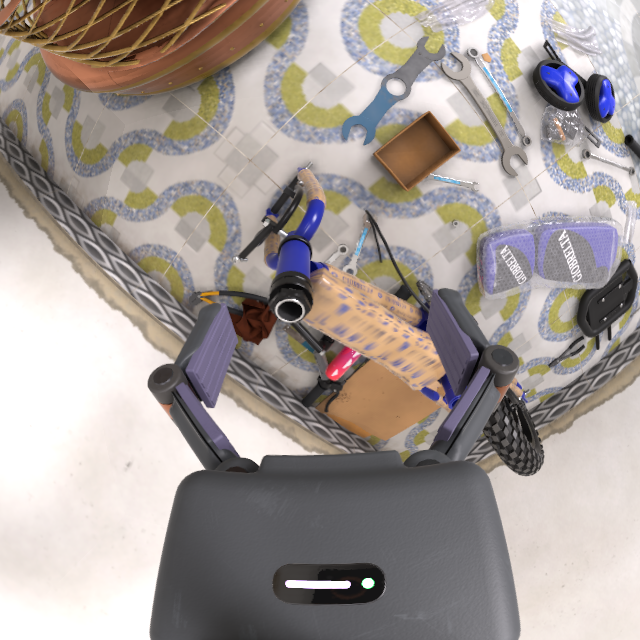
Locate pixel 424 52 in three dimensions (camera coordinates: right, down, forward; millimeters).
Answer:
(191, -488, 339)

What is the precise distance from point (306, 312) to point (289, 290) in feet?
0.08

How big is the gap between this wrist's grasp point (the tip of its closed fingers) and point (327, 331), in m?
0.18

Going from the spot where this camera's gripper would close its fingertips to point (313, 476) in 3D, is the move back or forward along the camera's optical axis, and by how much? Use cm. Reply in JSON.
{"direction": "back", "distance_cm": 8.2}

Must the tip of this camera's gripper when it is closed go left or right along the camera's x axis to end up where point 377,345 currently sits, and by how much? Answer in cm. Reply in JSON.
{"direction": "right", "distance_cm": 6.3}

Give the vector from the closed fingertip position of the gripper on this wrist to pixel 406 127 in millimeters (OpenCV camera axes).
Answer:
(141, -323, 261)

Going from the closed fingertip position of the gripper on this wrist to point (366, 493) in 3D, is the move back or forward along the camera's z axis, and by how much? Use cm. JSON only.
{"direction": "back", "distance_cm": 8.9}

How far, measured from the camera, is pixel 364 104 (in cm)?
41.8

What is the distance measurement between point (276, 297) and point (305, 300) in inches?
0.99

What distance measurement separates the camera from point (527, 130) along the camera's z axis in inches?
15.33

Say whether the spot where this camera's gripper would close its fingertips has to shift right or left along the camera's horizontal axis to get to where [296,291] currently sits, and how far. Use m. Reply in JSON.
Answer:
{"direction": "left", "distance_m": 0.025}

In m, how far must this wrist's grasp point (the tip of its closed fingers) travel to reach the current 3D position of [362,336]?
0.20

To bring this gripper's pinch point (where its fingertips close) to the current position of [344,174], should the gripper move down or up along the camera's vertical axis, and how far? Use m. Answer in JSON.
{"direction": "up", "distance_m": 0.274}

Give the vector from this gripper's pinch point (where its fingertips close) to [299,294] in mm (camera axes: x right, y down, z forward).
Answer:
(-22, -19, 107)

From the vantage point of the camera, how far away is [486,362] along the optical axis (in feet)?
0.28

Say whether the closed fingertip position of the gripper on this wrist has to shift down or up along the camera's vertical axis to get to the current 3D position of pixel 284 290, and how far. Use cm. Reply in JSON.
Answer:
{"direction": "up", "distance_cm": 2.3}

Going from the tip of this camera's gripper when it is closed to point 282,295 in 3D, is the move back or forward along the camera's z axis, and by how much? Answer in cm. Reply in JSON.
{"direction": "forward", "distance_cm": 10.6}

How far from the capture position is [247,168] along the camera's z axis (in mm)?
501

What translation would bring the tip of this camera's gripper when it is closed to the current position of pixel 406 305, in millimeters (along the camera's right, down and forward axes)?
(136, -21, 319)
